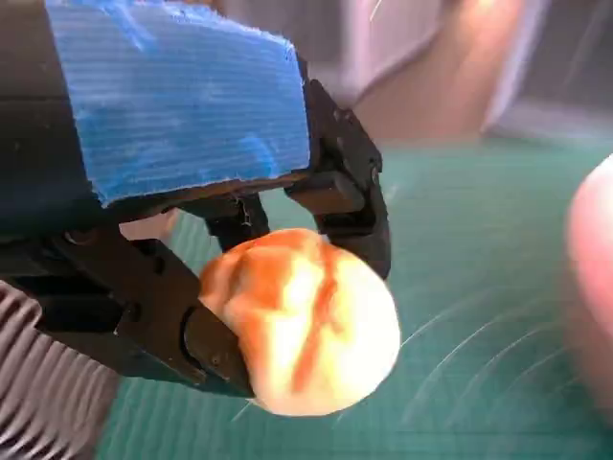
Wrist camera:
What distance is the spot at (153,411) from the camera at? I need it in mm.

225 millimetres from the camera.

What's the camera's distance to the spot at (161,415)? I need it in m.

Approximately 0.223 metres.

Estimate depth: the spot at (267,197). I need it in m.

Looks like 0.345 metres.

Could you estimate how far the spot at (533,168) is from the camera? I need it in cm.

I'd estimate 34.2 centimetres.

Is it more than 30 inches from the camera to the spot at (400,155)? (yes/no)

No.

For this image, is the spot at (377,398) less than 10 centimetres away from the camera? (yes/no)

No.

